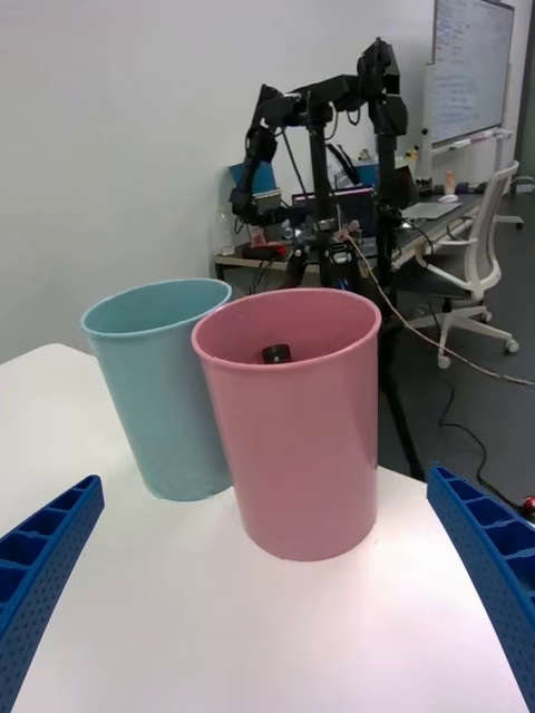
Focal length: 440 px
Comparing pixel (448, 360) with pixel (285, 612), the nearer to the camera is pixel (285, 612).
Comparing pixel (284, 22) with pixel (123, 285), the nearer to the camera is pixel (123, 285).
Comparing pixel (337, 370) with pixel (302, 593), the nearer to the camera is pixel (337, 370).
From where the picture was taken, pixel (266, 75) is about 2.06 meters away.
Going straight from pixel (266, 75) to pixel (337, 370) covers 2.22 meters.
